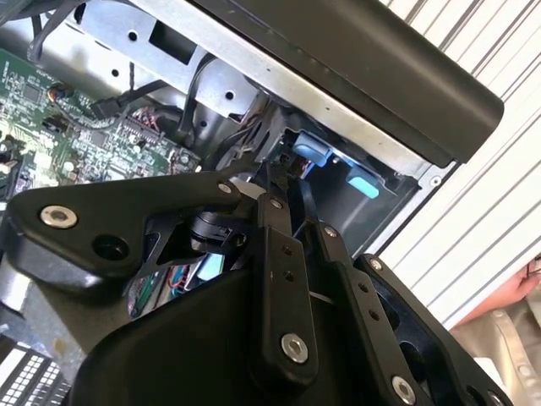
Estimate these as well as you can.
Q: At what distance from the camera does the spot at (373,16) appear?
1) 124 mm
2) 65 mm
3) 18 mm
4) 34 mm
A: 1)
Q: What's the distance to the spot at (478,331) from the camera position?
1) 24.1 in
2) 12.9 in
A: 1)
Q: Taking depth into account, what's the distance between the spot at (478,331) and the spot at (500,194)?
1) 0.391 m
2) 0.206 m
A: 1)
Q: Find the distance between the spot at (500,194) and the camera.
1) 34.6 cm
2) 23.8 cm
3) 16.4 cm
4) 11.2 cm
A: 1)
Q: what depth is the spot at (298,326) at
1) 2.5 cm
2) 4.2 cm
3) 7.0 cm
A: 3)
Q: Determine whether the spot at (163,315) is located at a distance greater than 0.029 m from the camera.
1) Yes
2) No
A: 1)
